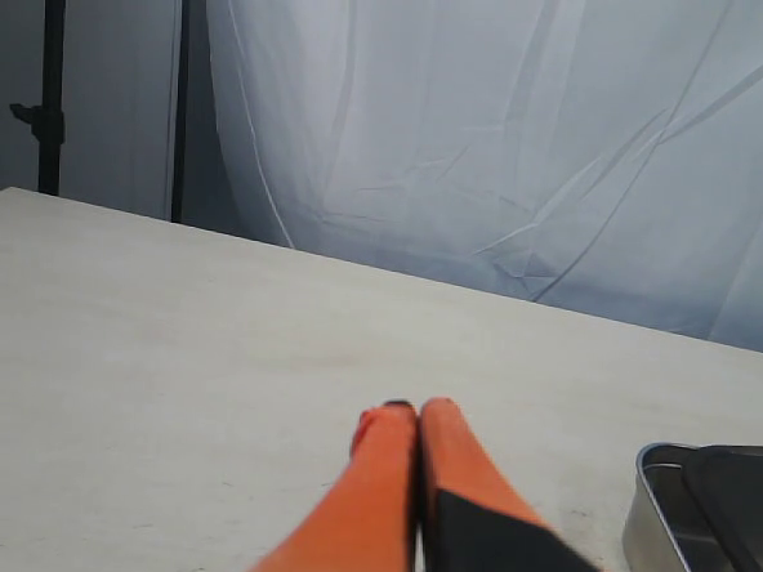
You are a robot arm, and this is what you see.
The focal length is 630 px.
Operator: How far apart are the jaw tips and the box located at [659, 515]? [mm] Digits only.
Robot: 294
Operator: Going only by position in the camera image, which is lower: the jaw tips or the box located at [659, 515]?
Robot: the box located at [659, 515]
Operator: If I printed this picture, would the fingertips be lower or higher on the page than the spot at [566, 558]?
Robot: higher
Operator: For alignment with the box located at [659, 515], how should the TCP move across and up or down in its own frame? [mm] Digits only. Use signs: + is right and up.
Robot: [138, -178]
